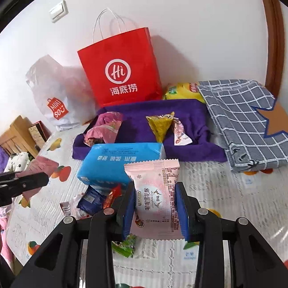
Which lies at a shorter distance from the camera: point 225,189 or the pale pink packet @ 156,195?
The pale pink packet @ 156,195.

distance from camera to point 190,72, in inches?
17.1 inches.

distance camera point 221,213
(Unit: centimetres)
17.2 centimetres.

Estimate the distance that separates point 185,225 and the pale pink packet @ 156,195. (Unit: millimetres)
40 millimetres.

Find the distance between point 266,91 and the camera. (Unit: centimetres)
28.4 centimetres.

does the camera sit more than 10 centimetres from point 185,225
No.

